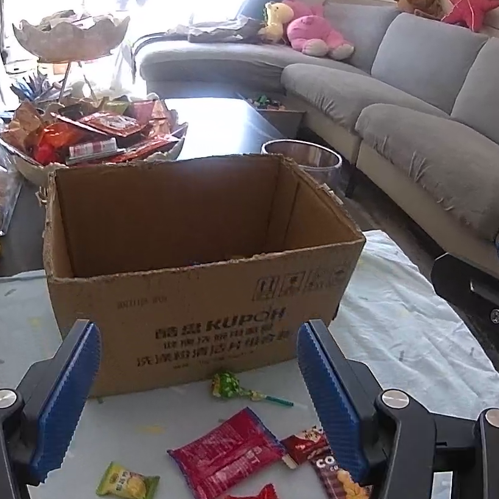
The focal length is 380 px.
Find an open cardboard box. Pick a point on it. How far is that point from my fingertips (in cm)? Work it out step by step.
Where the fingertips would meet: at (197, 327), depth: about 13.1 cm
Open cardboard box: at (203, 302), depth: about 25.2 cm
Forward = object depth - fingertip depth = 25.2 - 13.1 = 12.1 cm
Right of the fingertips: about 0.4 cm
Down from the fingertips: about 1.5 cm
Straight-line distance = sqrt(forward^2 + right^2 + down^2) = sqrt(12.1^2 + 0.4^2 + 1.5^2) = 12.2 cm
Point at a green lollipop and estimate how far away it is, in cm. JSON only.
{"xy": [226, 386], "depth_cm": 30.0}
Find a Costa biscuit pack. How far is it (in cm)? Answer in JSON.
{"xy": [343, 486], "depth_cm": 23.0}
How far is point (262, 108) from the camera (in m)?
1.750
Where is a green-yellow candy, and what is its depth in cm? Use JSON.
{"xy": [128, 485], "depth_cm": 22.6}
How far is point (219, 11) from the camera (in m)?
3.212
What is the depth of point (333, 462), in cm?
25.0
